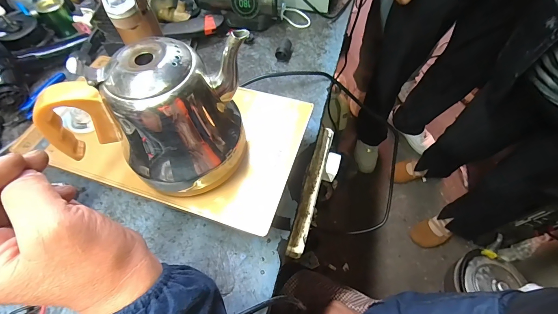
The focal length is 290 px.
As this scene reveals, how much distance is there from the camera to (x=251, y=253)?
35.7 centimetres

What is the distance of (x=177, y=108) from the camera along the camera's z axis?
275 millimetres

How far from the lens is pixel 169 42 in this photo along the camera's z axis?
26.2 centimetres

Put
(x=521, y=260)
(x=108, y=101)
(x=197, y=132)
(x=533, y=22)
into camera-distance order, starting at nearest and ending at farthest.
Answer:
(x=108, y=101)
(x=197, y=132)
(x=533, y=22)
(x=521, y=260)

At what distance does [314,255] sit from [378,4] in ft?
3.22

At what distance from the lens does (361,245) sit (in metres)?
1.15

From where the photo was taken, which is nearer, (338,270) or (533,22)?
(533,22)

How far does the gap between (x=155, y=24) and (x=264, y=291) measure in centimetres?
34.1

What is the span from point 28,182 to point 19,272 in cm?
5.4

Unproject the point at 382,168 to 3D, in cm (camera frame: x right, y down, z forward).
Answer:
(47.4, 5.1, 130.7)

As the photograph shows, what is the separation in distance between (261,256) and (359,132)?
1114 millimetres

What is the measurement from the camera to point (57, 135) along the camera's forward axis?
0.940 feet

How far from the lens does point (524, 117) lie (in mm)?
605

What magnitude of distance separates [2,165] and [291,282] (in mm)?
548

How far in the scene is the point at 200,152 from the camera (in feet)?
1.06

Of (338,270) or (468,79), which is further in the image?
(338,270)

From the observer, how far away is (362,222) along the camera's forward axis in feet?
4.06

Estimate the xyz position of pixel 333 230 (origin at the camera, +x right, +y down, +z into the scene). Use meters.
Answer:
(0.225, 0.304, 1.179)

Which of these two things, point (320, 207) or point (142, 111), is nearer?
point (142, 111)

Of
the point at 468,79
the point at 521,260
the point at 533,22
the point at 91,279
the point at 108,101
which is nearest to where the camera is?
the point at 91,279

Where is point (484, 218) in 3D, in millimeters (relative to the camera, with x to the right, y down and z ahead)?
(829, 247, 1156)

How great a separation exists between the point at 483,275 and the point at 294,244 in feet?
2.91

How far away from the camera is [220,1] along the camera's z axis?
0.56m
